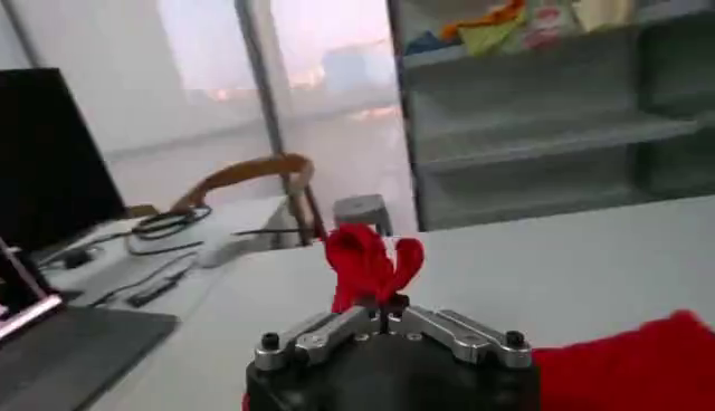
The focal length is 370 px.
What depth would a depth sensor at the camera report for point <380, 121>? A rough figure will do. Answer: Around 1.8 m.
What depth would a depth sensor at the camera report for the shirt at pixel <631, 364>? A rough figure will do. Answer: Around 0.3 m.
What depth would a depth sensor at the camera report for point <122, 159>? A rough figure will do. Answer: Around 2.1 m.
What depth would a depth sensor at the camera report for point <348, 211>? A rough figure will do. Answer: Around 1.7 m.
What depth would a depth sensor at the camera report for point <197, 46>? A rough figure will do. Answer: Around 1.8 m.
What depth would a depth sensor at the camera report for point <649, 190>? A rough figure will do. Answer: Around 1.5 m.
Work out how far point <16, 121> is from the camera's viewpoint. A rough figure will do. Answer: About 0.7 m.
